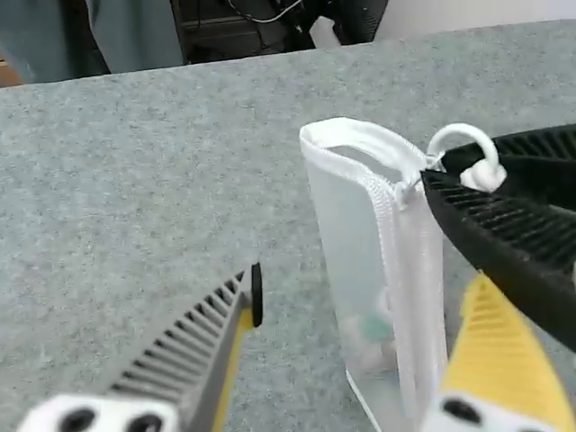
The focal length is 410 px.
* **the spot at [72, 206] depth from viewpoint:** 0.386 meters
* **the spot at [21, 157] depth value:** 0.405 meters
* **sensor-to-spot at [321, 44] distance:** 1.243 meters
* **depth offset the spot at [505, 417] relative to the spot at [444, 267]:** -0.323 meters
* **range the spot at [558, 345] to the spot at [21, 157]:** 0.537 meters
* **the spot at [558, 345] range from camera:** 0.370 meters
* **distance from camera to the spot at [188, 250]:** 0.377 meters
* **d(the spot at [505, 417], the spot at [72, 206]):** 0.396 meters
